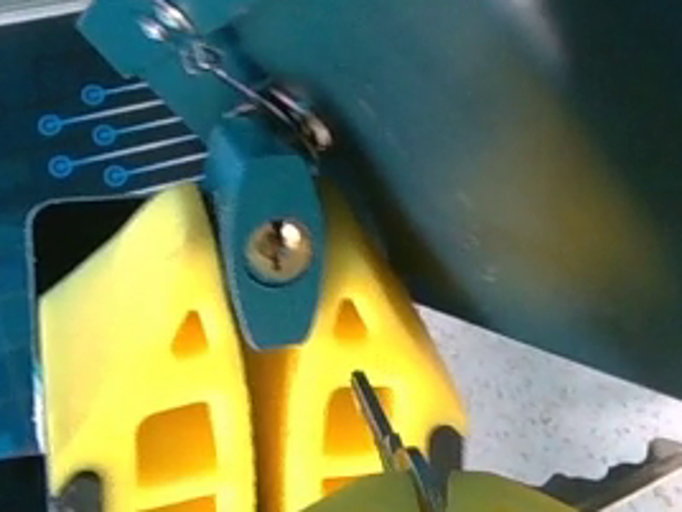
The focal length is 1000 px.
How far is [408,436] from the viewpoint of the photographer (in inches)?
5.46

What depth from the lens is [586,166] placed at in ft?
0.265

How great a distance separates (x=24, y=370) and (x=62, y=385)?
2.174 feet

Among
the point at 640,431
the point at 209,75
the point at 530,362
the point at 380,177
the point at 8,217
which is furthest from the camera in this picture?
the point at 8,217

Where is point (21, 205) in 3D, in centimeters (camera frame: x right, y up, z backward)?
(-24.7, 4.1, -79.5)

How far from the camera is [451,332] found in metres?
0.458

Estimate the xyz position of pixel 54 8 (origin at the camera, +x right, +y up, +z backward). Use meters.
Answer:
(-0.236, 0.205, -0.828)

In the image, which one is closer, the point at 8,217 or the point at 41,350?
the point at 41,350

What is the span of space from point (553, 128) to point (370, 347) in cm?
6.0

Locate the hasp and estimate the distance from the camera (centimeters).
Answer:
(179, 36), 14.3 centimeters

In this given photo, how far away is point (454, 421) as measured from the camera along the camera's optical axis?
5.55 inches

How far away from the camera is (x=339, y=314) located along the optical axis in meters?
0.133

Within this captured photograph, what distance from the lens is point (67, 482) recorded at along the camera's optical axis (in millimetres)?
128

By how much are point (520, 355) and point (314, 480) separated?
10.57 inches

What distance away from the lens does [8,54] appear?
82.4cm

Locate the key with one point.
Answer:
[390,447]

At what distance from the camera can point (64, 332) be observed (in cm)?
13.9

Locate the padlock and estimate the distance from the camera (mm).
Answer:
[268, 189], 123 mm

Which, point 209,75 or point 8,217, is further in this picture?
point 8,217

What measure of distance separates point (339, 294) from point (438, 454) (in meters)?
0.028
